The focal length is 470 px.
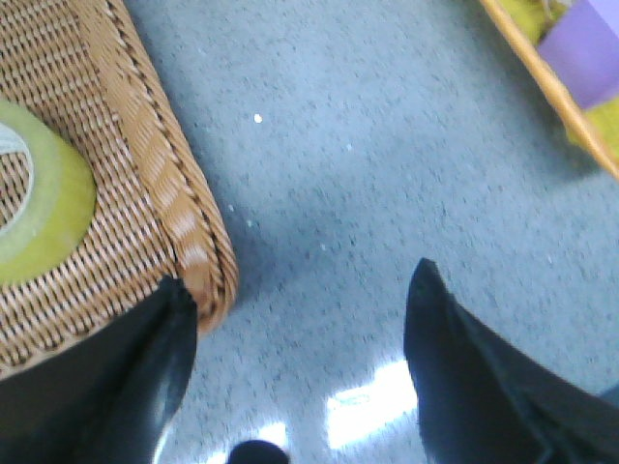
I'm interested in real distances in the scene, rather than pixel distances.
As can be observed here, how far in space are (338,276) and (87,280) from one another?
165mm

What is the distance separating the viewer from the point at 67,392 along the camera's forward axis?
67 mm

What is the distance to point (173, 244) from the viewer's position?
12.44 inches

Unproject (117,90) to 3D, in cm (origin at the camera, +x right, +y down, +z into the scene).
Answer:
(-12.9, -8.1, 32.0)

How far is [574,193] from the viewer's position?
0.339 metres

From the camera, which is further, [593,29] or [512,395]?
[593,29]

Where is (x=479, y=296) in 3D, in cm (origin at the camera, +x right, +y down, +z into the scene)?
(11.3, 5.8, 32.0)

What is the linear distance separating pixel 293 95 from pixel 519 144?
6.72 inches

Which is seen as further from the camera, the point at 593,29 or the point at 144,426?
the point at 593,29

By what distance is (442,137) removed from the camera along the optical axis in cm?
35.1

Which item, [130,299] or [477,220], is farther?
[477,220]

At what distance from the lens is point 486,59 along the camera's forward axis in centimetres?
36.7

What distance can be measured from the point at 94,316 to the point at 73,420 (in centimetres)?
26.7

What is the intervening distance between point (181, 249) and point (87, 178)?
0.254ft

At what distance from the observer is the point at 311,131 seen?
1.155ft

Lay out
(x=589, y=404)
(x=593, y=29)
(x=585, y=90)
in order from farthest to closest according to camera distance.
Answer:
(x=585, y=90) > (x=593, y=29) > (x=589, y=404)

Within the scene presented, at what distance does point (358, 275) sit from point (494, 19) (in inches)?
7.40

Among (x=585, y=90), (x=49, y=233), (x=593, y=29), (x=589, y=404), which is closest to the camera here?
(x=589, y=404)

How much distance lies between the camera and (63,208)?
0.918 feet

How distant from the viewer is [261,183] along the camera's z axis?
34.2 cm

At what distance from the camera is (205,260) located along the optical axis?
0.870 feet

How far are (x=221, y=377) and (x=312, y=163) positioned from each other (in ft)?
0.519

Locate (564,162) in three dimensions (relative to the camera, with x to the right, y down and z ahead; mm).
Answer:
(183, -34, 345)
